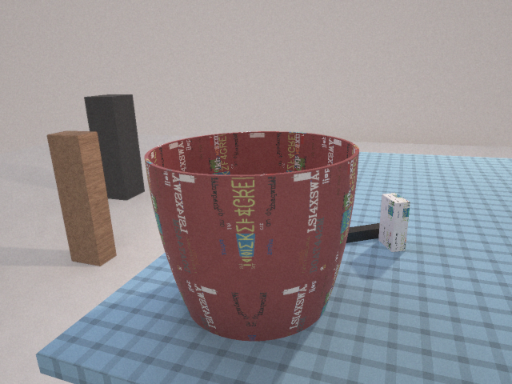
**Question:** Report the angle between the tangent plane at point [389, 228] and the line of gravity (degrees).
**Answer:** Approximately 0 degrees

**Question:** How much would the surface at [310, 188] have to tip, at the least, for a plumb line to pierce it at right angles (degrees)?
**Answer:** Approximately 89 degrees

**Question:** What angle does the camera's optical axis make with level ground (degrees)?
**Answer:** Approximately 18 degrees

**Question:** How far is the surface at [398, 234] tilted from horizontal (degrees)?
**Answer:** Approximately 90 degrees

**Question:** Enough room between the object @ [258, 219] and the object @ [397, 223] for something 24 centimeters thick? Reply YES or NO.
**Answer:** NO

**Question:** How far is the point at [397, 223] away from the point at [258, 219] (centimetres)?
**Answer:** Approximately 34 centimeters

